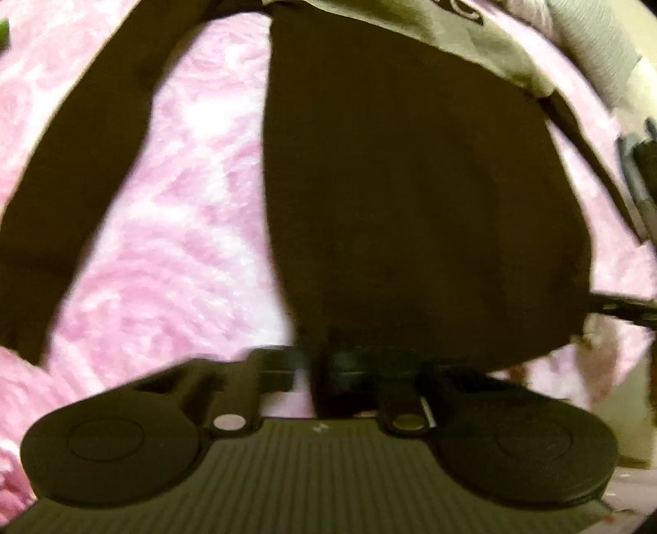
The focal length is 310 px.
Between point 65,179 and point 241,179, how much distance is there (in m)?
0.123

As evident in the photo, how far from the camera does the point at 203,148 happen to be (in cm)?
18.0

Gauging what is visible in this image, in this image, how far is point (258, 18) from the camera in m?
0.221

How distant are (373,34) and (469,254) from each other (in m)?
0.245

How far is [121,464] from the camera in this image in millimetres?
43

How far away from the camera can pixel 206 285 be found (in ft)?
0.534

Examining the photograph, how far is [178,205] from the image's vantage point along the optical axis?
168 mm

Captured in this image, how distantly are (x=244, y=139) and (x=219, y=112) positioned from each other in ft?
0.104

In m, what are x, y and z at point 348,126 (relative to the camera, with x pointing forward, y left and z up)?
(0.210, -0.018, 0.104)

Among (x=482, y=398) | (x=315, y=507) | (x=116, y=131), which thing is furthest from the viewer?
(x=116, y=131)

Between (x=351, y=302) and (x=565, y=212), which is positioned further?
(x=565, y=212)

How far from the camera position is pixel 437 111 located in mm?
245

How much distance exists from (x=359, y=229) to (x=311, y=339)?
7.3 cm

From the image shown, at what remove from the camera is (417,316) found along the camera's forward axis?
189mm

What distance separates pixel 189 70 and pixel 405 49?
22.1cm

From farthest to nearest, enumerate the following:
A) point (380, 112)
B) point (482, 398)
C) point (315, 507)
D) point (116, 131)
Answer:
point (380, 112) → point (116, 131) → point (482, 398) → point (315, 507)

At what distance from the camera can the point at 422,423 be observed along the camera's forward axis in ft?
0.209

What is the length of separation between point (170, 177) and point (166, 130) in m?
0.040

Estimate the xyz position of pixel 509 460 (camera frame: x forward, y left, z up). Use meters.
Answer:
(0.046, -0.039, -0.040)

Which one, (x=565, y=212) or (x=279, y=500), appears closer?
(x=279, y=500)

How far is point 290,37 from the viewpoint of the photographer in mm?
220

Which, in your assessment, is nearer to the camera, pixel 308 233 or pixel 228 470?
pixel 228 470

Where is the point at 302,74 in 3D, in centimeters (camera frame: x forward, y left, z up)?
(21.2, 1.7, 15.6)
